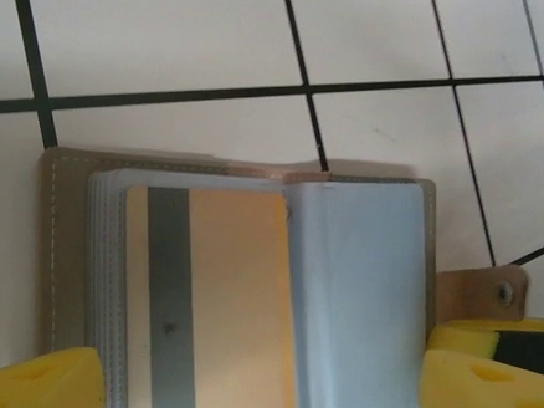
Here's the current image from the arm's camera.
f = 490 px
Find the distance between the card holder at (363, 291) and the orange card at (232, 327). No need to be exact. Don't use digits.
Six centimetres
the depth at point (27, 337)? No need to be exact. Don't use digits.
Thirteen centimetres
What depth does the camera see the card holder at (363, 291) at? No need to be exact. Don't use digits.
Eighteen centimetres
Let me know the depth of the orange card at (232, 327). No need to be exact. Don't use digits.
Fourteen centimetres
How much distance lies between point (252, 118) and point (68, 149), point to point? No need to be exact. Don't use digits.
Seven centimetres
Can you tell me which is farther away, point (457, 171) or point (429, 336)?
Point (457, 171)
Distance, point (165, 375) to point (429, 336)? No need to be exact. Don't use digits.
Twelve centimetres
